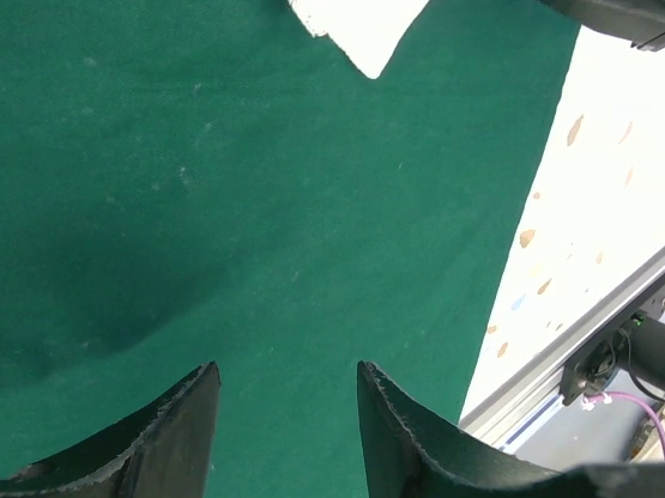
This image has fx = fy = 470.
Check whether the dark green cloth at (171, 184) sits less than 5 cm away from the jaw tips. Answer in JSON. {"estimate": false}
